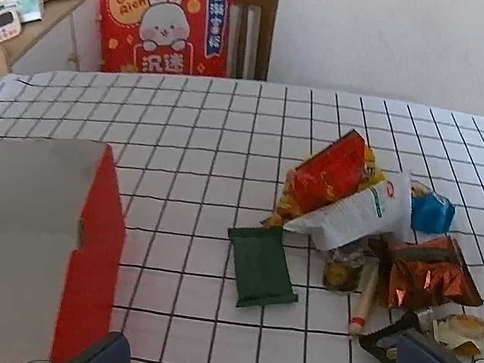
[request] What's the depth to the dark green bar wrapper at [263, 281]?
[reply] ~392 mm
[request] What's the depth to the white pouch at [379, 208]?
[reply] ~411 mm
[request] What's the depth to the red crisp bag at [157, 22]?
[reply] ~1022 mm
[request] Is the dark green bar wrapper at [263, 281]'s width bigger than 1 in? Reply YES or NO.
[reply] YES
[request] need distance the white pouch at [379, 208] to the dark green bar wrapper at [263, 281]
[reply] ~129 mm
